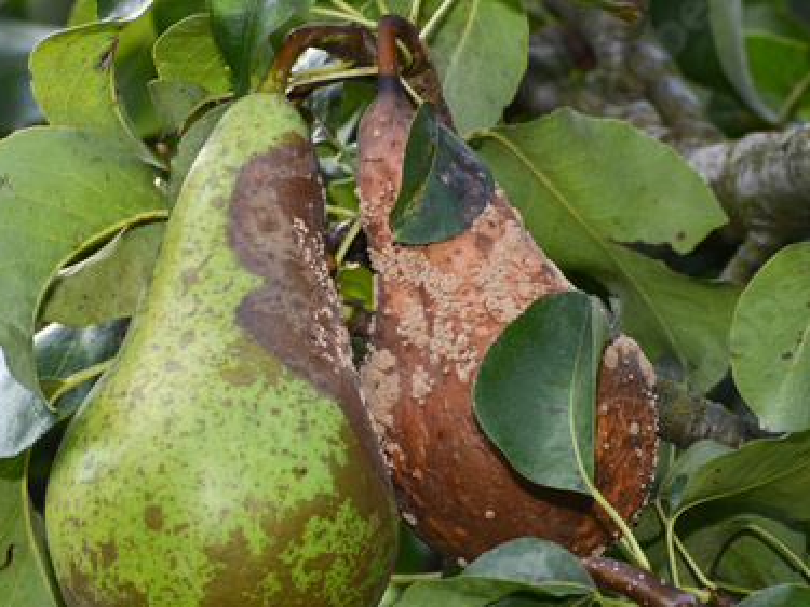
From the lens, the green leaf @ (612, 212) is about fourteen inches away.
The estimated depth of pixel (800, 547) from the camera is thirteen inches.
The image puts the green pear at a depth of ten inches.
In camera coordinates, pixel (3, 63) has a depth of twenty inches.
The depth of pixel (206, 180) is twelve inches.
